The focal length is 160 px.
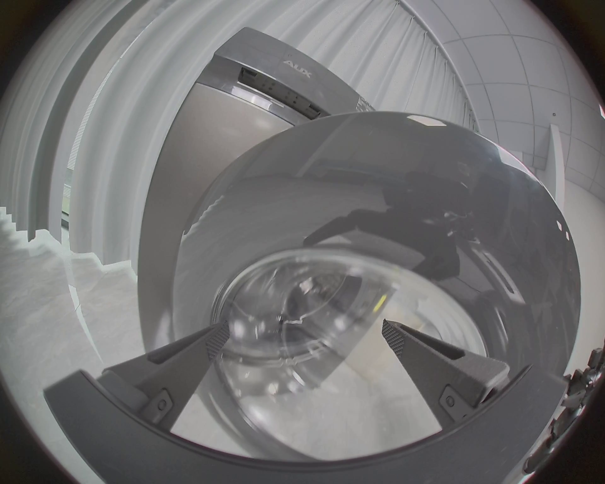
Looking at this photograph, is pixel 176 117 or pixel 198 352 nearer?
pixel 198 352

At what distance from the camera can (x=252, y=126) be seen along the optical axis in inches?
7.23

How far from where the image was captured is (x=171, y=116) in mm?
145

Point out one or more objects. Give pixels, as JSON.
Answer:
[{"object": "open door", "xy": [403, 189]}]

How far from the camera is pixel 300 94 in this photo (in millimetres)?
176

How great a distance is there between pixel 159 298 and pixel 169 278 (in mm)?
51

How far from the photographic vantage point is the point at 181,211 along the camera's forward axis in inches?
7.55

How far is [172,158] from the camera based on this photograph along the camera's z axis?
16.4cm

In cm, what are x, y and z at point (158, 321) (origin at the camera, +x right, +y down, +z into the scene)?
(-26.2, 14.6, 22.4)

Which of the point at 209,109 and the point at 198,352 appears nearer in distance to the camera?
the point at 198,352

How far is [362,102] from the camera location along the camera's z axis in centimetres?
22.1

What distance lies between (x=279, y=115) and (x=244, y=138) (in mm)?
58

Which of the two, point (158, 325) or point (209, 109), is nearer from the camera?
point (209, 109)

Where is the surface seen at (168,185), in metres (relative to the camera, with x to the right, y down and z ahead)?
(-0.175, -0.075, 0.174)

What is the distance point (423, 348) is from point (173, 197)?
28.1cm

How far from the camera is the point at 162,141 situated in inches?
5.94

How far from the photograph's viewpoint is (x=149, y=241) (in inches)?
7.32

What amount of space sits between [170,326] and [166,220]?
0.200 m
